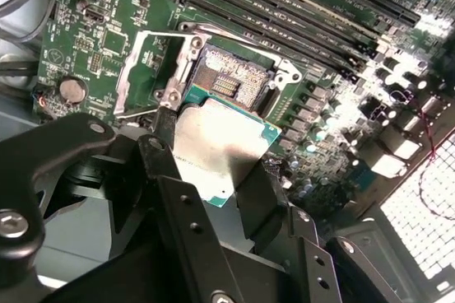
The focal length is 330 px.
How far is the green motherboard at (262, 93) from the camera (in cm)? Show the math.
Actual span ≈ 31.1 cm
Edge pixels: (34, 93), (431, 93)
Span in pixels = 431 - 34 = 397 px
Depth = focal length × actual span / span in pixels = 330 × 31.1 / 397 = 25.9 cm
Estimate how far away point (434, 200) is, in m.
0.24
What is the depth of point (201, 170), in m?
0.15
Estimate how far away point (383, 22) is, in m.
0.23
